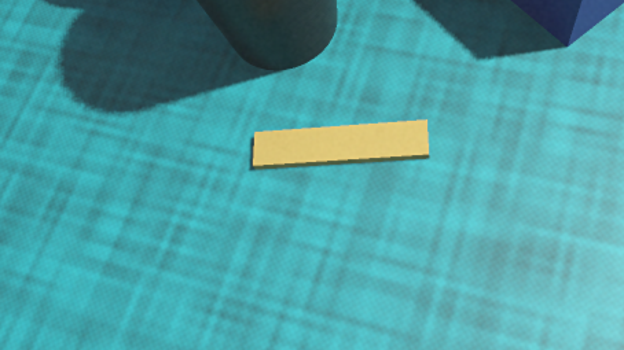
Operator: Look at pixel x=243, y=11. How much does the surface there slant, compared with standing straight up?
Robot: 6°
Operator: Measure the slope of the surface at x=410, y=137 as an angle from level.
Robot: 0°
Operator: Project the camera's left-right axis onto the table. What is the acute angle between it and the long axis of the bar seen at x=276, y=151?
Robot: 1°
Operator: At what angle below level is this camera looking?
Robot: 64°
